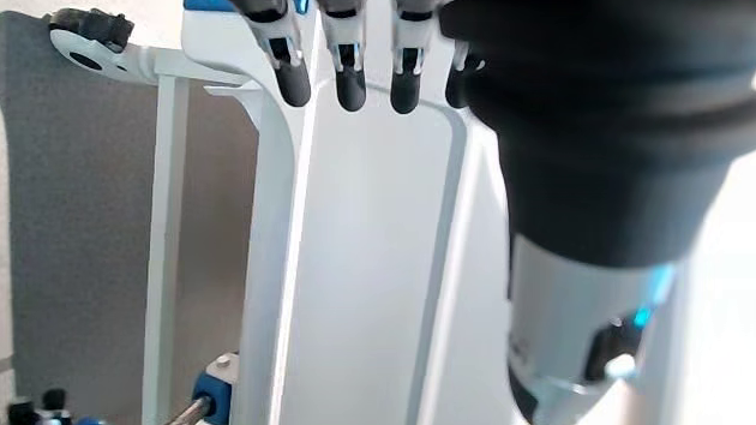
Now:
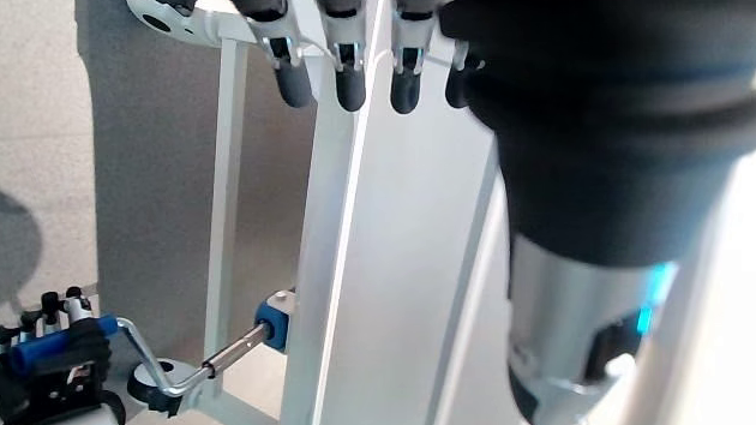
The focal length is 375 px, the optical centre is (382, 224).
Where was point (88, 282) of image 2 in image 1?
[1, 356]
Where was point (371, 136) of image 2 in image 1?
[315, 170]
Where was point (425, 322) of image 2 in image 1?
[388, 382]
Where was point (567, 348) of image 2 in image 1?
on the gripper
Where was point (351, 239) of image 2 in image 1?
[298, 288]
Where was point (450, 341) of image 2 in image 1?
[418, 403]
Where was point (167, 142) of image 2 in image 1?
[98, 188]
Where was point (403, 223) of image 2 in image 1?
[356, 267]
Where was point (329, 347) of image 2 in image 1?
[278, 419]
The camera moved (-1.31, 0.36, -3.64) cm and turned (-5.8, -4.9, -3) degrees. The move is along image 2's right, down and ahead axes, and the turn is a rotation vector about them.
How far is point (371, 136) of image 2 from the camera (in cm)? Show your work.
Match in image 1: (315, 170)
Lens distortion: small
Corrected for the turn = (315, 170) rotated by (5.8, 4.9, 3) degrees = (351, 129)
Shift in x = 351 - 371 = -20 px
Pixels from centre = 351 - 382 = -31 px
Depth = (focal length × move right - pixels from centre × move ahead) / shift = (375 × (-1.31) - (-31) × (-3.64)) / (-20) = (-491.25 - 112.84) / (-20) = -604.09 / (-20) = 30.2 cm
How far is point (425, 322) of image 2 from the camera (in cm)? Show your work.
Match in image 1: (388, 382)
Lens distortion: small
Corrected for the turn = (388, 382) rotated by (5.8, 4.9, 3) degrees = (412, 340)
Shift in y = 340 - 322 = 18 px
Pixels from centre = 340 - 224 = 116 px
Depth = (focal length × move down - pixels from centre × move ahead) / shift = (375 × 0.36 - 116 × (-3.64)) / 18 = (135 - (-422.24)) / 18 = 557.24 / 18 = 31.0 cm
